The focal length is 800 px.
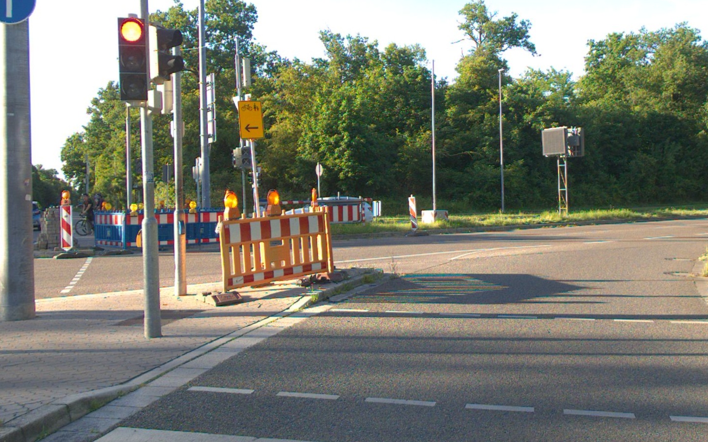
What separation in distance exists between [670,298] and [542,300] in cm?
183

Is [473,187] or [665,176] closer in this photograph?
[473,187]

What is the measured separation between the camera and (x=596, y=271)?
14652mm

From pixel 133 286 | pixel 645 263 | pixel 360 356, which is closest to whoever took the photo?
pixel 360 356

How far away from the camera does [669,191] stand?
228 ft

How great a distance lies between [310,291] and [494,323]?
9.84ft

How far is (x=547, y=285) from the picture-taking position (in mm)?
12650

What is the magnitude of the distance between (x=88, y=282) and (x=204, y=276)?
199cm

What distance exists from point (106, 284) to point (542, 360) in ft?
29.2

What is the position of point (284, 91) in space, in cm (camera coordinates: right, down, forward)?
(-534, -955, 6149)

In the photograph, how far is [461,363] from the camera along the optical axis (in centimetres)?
712

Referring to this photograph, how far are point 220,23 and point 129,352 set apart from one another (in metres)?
72.7

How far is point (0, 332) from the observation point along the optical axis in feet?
29.8

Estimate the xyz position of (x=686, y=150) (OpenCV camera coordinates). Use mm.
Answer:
(30814, -6206, 72338)

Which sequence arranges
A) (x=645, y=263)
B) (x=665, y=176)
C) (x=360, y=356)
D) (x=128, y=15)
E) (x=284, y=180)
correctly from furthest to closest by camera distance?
(x=665, y=176), (x=284, y=180), (x=645, y=263), (x=128, y=15), (x=360, y=356)

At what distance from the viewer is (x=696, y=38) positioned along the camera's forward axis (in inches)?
3030

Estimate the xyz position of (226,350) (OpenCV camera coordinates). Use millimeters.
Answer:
(-1202, 1173, 7683)

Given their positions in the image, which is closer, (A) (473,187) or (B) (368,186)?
(B) (368,186)

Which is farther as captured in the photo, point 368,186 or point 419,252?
point 368,186

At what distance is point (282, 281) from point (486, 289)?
10.7ft

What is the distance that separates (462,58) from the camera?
68797 mm

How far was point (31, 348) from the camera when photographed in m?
7.92

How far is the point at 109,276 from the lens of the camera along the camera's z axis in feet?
51.1
